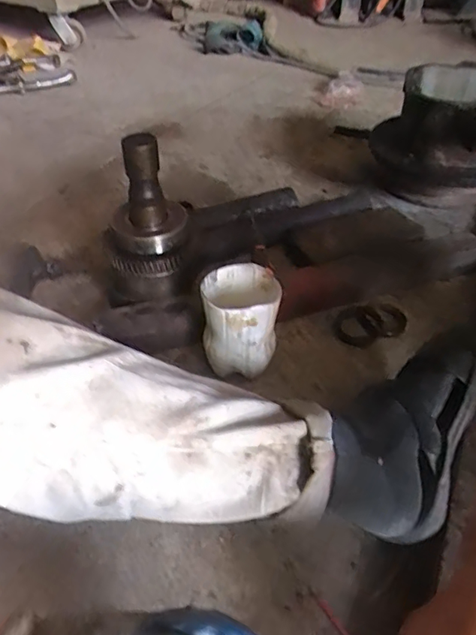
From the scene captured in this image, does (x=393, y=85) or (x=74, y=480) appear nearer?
(x=74, y=480)

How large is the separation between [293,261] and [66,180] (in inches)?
22.12

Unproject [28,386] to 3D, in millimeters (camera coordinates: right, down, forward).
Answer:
(-149, 50, 351)

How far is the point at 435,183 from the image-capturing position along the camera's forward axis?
3.081ft

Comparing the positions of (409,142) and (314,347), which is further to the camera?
(409,142)

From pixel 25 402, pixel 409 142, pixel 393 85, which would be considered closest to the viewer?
pixel 25 402

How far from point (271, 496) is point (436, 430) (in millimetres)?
199

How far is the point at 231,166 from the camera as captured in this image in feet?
3.883

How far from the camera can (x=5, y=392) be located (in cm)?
34.5

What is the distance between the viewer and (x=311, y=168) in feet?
3.584

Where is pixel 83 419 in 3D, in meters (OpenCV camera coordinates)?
(-0.113, 0.075, 0.361)

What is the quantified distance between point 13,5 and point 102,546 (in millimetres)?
2190

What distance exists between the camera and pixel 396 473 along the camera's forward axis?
0.455 meters

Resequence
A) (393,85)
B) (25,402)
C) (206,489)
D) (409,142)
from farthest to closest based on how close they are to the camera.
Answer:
(393,85)
(409,142)
(206,489)
(25,402)

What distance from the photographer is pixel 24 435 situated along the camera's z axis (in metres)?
0.351

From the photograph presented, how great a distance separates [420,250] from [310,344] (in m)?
0.261

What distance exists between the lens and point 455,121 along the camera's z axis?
2.578ft

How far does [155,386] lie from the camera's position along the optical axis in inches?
15.69

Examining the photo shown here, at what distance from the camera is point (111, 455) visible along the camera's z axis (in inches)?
14.40

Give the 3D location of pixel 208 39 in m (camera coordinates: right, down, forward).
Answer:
(-0.124, -1.166, 2.062)

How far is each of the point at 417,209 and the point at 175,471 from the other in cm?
81.6

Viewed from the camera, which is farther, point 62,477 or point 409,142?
point 409,142

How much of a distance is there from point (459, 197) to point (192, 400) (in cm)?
75.8
